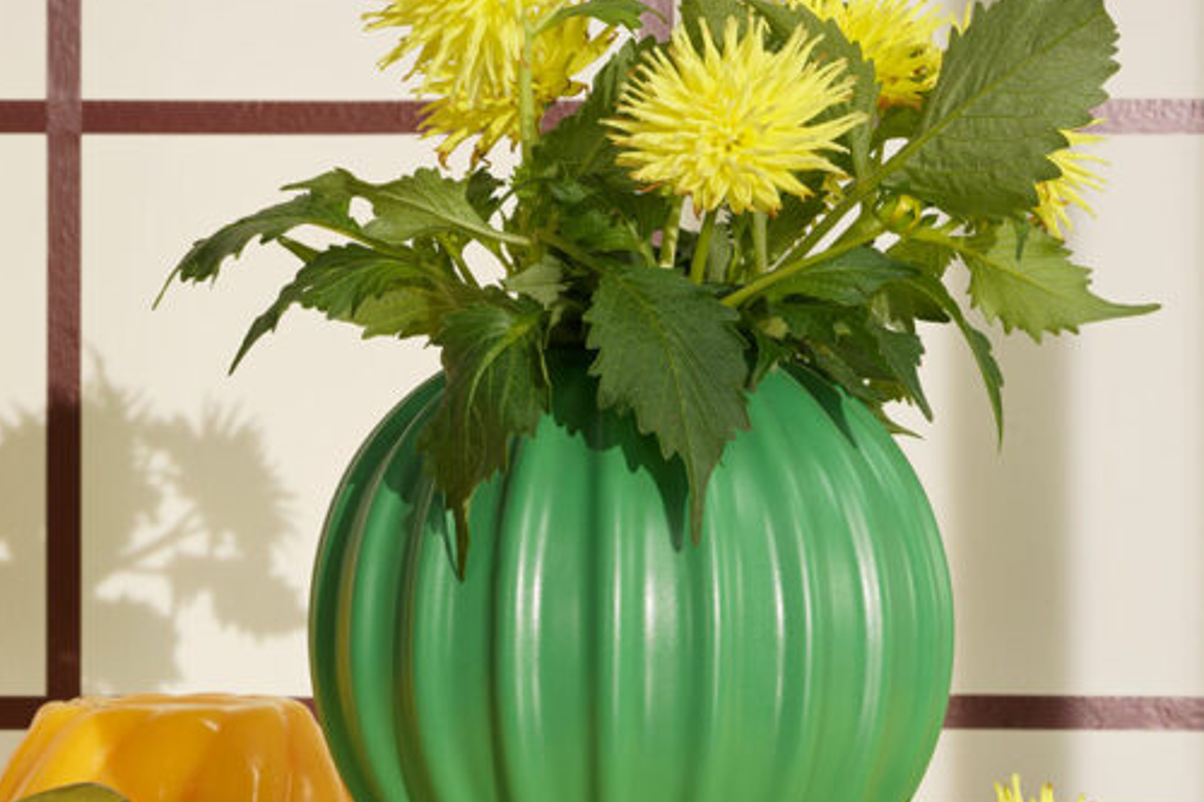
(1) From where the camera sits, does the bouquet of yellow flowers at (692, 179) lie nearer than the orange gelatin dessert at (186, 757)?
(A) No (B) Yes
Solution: (B)
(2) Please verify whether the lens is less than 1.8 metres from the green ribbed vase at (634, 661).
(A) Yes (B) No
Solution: (A)
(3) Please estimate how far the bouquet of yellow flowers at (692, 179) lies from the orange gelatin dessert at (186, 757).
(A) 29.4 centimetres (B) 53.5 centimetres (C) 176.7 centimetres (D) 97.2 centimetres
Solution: (A)
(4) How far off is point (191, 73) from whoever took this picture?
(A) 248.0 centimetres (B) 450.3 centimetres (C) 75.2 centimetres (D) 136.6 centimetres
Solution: (D)
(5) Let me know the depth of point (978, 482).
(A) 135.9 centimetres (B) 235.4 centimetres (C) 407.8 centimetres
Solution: (A)
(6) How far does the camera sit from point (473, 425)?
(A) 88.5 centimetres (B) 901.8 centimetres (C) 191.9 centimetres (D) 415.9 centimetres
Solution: (A)
